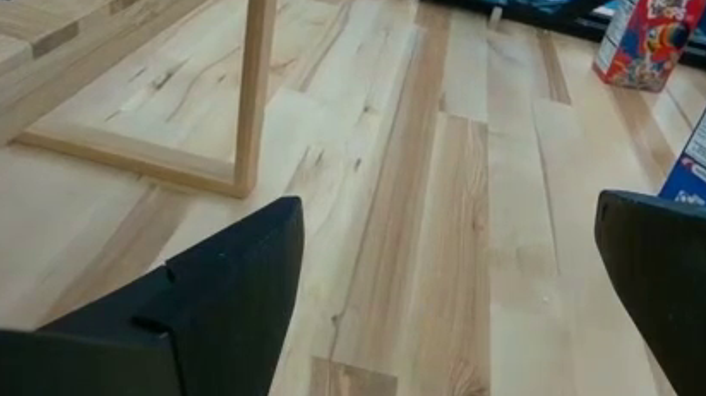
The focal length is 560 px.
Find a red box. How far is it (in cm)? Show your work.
Pixel: (650, 28)
Opposite edges: (614, 15), (682, 47)
Size in pixels = √((682 − 614)² + (47 − 15)²) = 75 px
Physical size ≈ 8.3 cm
Distance from the camera = focal length × physical size / size in pixels = 560 × 8.3 / 75 = 62.0 cm
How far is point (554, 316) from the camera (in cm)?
31.5
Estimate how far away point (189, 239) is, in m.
0.30
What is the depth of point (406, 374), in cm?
26.2
